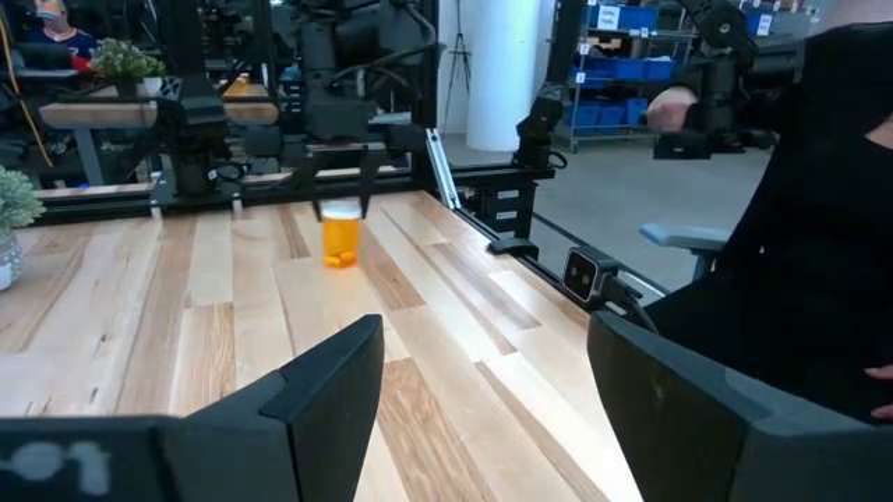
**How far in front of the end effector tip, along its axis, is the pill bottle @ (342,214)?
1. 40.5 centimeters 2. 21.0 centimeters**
1

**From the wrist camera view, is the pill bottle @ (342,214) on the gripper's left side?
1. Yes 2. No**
1

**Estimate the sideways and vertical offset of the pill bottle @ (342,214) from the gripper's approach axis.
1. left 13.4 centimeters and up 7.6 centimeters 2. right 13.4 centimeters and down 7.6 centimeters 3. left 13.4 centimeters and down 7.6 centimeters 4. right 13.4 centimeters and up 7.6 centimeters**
3

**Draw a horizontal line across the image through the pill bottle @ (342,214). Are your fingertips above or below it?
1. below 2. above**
1

